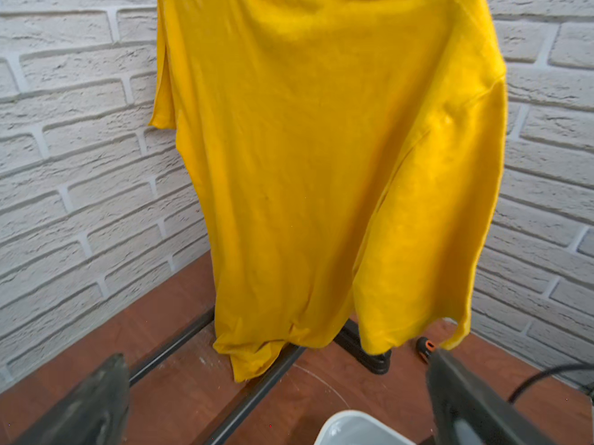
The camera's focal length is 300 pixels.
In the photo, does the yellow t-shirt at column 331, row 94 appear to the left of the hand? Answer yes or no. no
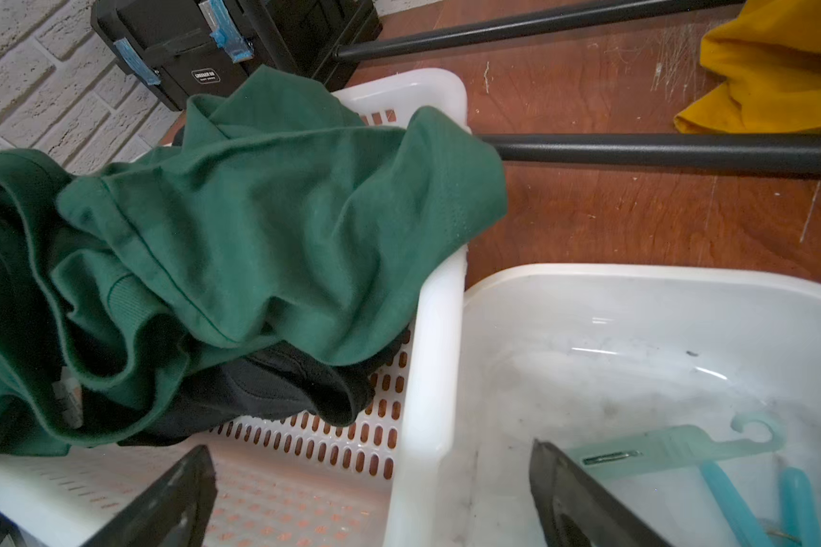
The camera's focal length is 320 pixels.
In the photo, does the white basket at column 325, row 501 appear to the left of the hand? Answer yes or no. yes
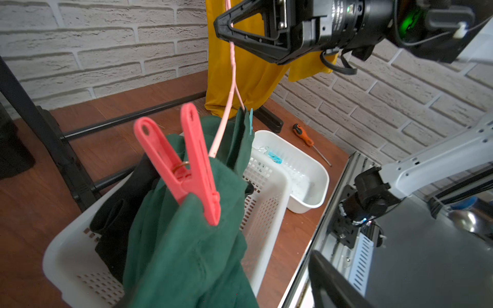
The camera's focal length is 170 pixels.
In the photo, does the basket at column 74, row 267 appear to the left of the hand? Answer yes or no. yes
